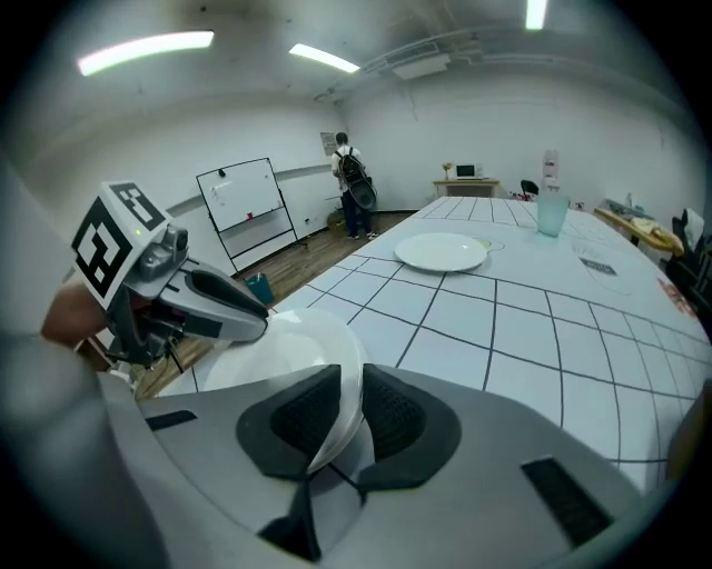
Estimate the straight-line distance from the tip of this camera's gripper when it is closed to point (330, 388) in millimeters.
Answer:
21

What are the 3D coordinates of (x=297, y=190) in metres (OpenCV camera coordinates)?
(-1.092, -1.767, 2.982)

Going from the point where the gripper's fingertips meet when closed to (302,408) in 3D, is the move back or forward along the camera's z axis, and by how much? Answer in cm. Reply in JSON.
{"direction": "back", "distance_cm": 3.8}

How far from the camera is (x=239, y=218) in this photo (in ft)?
7.234

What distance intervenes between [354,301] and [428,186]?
3842 mm

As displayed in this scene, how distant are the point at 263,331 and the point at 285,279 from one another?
2082 millimetres

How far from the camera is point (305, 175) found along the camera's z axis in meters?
3.019

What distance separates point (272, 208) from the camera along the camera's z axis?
2.563m

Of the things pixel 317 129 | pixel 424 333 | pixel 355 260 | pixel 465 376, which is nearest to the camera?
pixel 465 376

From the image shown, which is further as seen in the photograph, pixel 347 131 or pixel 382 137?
pixel 347 131

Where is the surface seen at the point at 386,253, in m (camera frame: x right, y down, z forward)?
(0.062, -0.050, 0.308)

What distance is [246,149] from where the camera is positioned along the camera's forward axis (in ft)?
6.654

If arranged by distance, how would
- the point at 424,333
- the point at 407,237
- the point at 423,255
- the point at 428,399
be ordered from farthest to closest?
1. the point at 407,237
2. the point at 423,255
3. the point at 424,333
4. the point at 428,399

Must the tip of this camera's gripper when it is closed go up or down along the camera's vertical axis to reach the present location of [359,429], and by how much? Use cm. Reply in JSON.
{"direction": "down", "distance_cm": 5.8}

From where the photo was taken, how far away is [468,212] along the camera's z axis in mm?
465

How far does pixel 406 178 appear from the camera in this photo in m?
3.283

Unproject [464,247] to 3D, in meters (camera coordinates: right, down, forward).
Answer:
(0.195, -0.058, 0.261)

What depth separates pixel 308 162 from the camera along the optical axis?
9.690ft

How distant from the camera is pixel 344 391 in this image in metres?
0.105

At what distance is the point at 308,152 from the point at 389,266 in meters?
3.815

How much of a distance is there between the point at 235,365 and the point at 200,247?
280.4 centimetres

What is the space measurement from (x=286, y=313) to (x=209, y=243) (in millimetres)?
2815

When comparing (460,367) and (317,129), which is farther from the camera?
(317,129)

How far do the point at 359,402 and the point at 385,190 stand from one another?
4378mm

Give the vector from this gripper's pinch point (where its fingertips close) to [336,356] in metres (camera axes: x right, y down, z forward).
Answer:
(-0.007, 0.008, 0.022)

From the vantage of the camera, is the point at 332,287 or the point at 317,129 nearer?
the point at 332,287

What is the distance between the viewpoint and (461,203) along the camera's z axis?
59.3 centimetres
